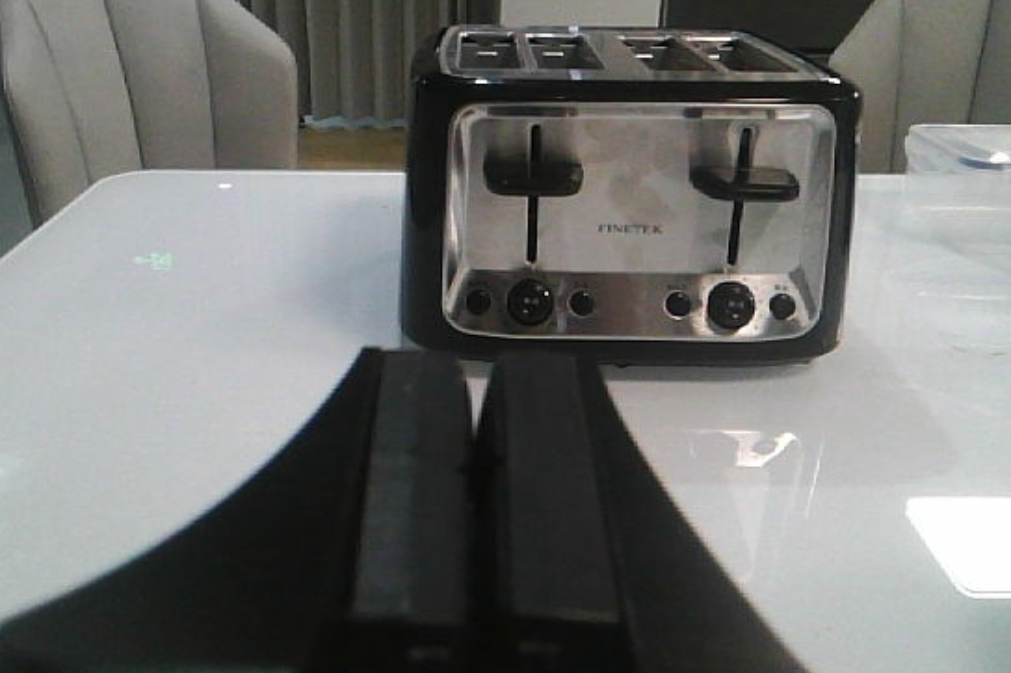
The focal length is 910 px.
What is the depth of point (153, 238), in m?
0.742
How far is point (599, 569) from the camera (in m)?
0.076
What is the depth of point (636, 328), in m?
0.517
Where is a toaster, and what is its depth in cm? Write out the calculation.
Pixel: (632, 196)
Edges: (408, 184), (852, 206)
Size in the image = sqrt((852 - 408)^2 + (206 - 184)^2) = 445 px
Real size: about 24.5 cm
Distance = focal length * real size / size in the image = 910 * 24.5 / 445 = 50.1 cm
